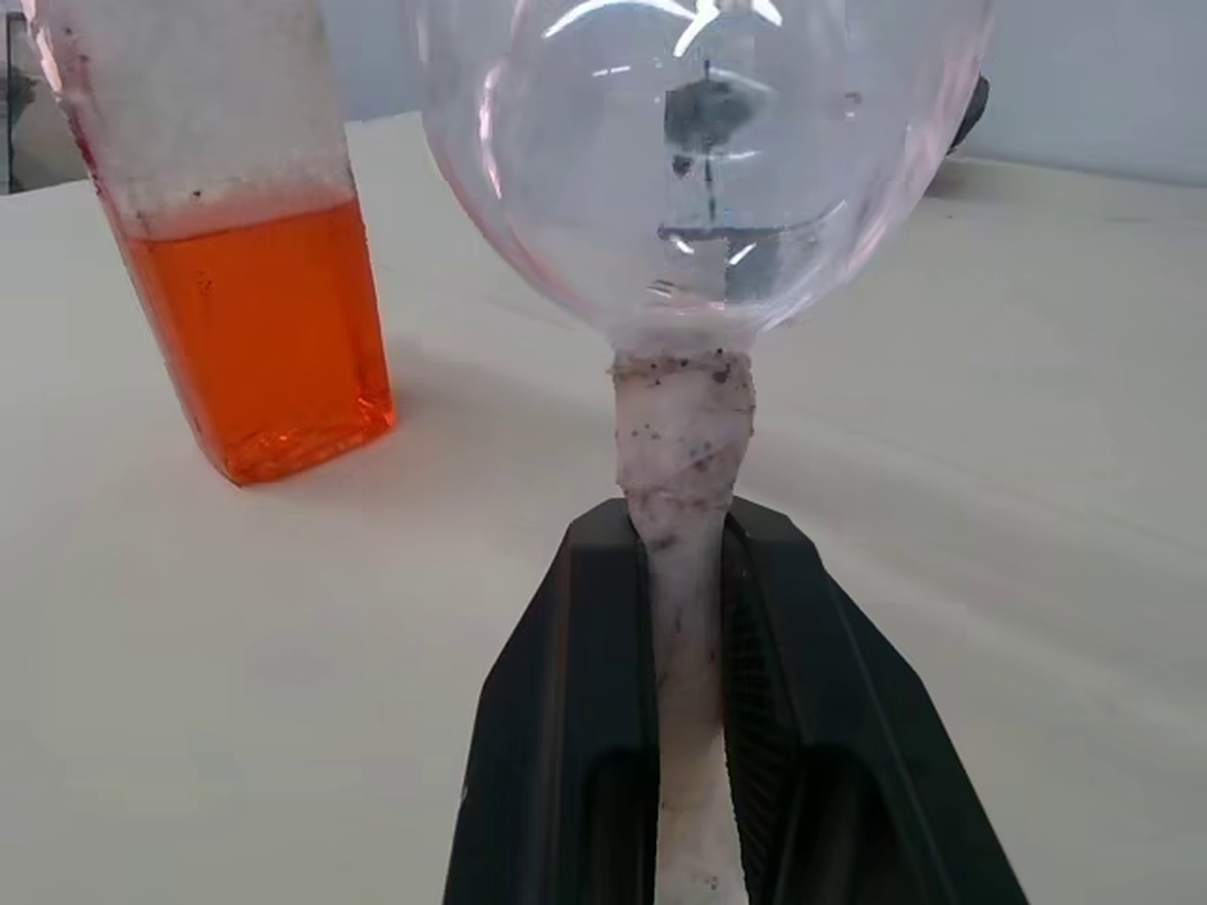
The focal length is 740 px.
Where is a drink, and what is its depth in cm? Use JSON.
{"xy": [261, 310], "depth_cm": 20.0}
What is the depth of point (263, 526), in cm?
19.4
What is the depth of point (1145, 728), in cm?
13.9
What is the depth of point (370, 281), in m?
0.223
